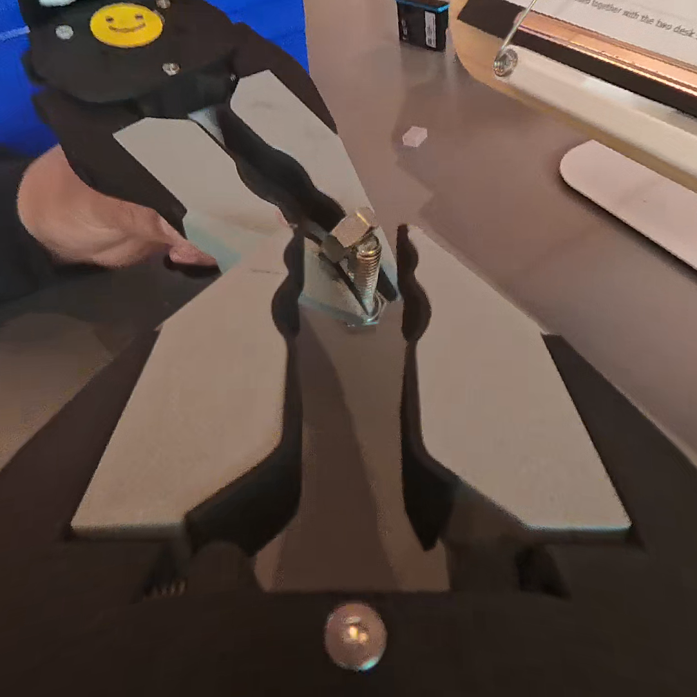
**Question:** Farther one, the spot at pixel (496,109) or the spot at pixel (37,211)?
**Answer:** spot at pixel (496,109)

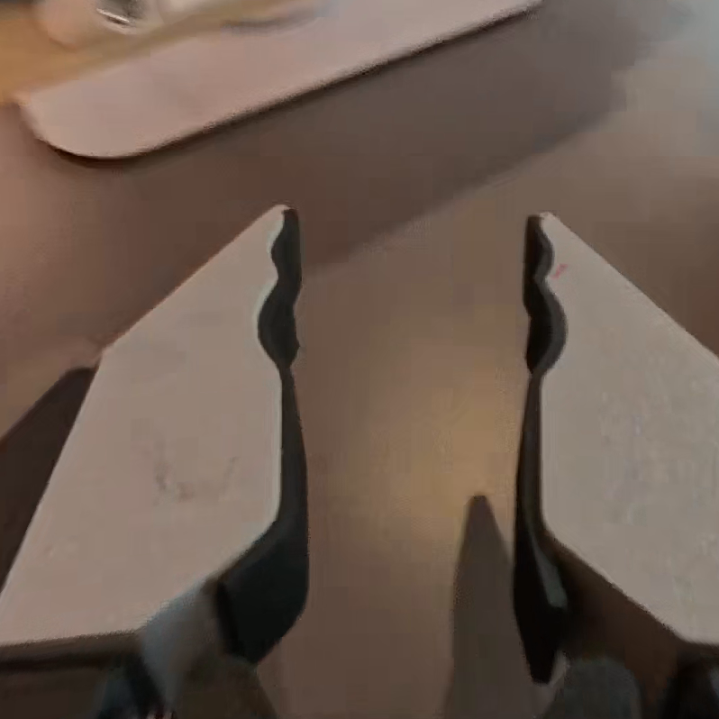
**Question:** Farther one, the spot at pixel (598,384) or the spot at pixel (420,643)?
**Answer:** spot at pixel (420,643)

